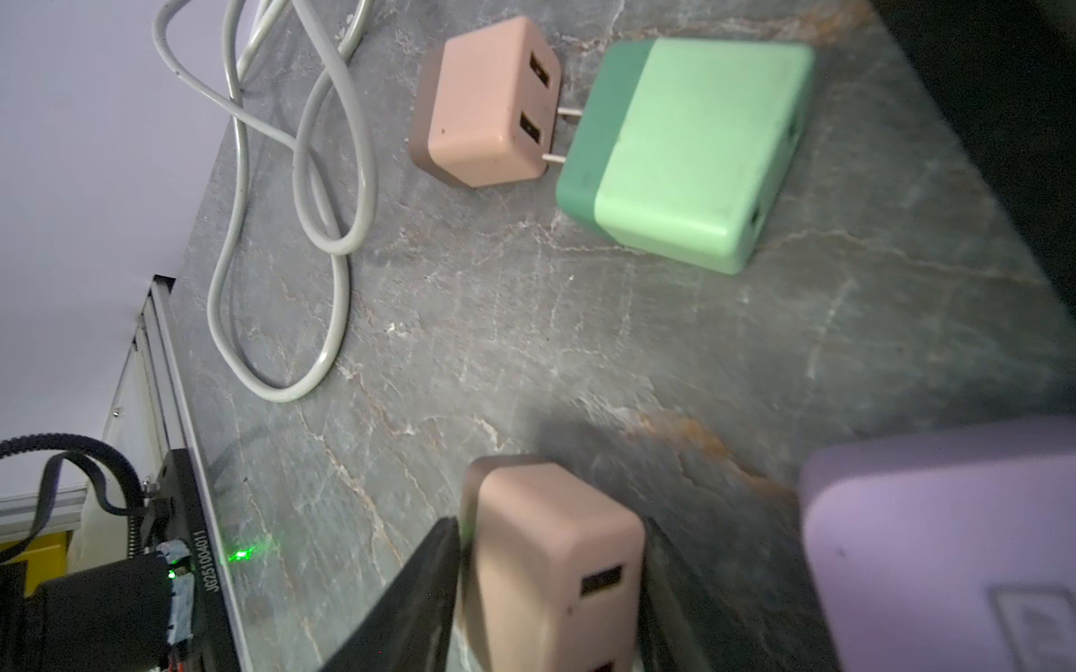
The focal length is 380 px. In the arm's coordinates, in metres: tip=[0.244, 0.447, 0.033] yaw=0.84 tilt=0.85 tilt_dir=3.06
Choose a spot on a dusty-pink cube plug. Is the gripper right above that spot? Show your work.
Dusty-pink cube plug: at (553, 570)
Spot straight below the gripper: (538, 540)
Gap right in the picture ≈ 0.017 m
Gap up in the picture ≈ 0.003 m
Picture right, in the arm's axes = (cos(yaw), sin(yaw)) = (cos(0.84), sin(0.84)) = (0.667, 0.745)
Picture up, in the arm's axes = (-sin(yaw), cos(yaw)) = (-0.745, 0.667)
Move = gap right × picture right + gap up × picture up = 0.017 × (0.667, 0.745) + 0.003 × (-0.745, 0.667) = (0.009, 0.015) m
Goal = tip + move = (0.244, 0.447) + (0.009, 0.015) = (0.253, 0.462) m
Distance to move = √(0.009² + 0.015²) = 0.017 m
Lined up (within 0.02 m)? 0.017 < 0.02, so yes
